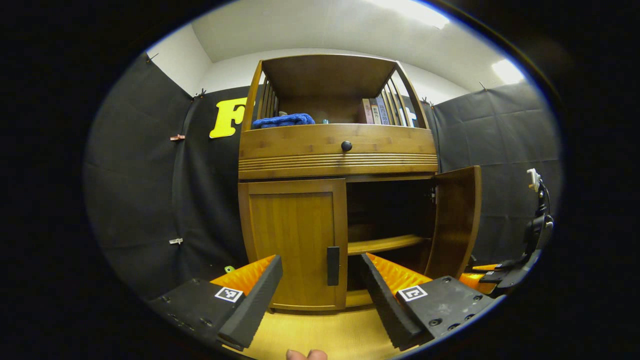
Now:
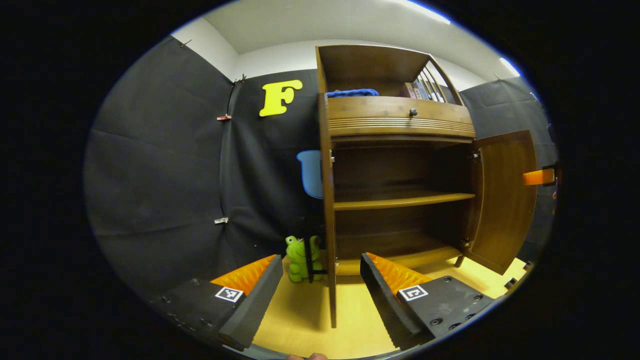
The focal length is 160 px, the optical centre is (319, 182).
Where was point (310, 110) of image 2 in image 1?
hidden
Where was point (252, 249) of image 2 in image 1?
[206, 270]
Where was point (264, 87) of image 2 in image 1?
[218, 104]
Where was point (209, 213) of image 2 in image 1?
[165, 234]
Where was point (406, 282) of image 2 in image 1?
on the gripper
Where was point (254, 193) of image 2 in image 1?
[203, 216]
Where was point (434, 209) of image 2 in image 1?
hidden
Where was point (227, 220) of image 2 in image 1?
[181, 241]
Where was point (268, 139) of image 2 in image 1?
[216, 162]
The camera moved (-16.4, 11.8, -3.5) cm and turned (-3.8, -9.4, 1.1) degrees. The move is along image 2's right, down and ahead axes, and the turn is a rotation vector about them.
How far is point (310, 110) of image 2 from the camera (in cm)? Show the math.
In image 1: hidden, so can't triangulate
Depth ≈ 88.1 cm
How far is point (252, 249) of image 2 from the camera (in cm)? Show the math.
In image 1: (206, 270)
Lens distortion: too large to triangulate
Depth ≈ 93.1 cm
